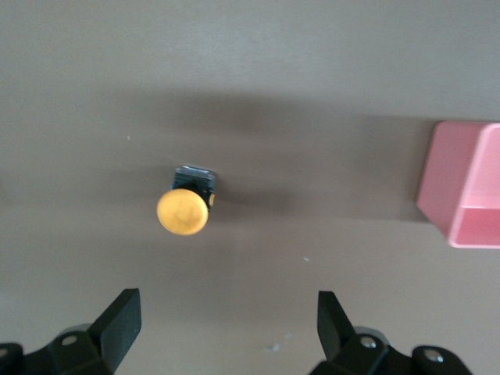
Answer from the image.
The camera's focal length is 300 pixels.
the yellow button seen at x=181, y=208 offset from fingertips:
left 0.04 metres; up 0.04 metres; forward 0.08 metres
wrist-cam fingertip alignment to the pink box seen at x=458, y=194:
right 0.18 metres; up 0.04 metres
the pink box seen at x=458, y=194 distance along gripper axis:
0.09 metres
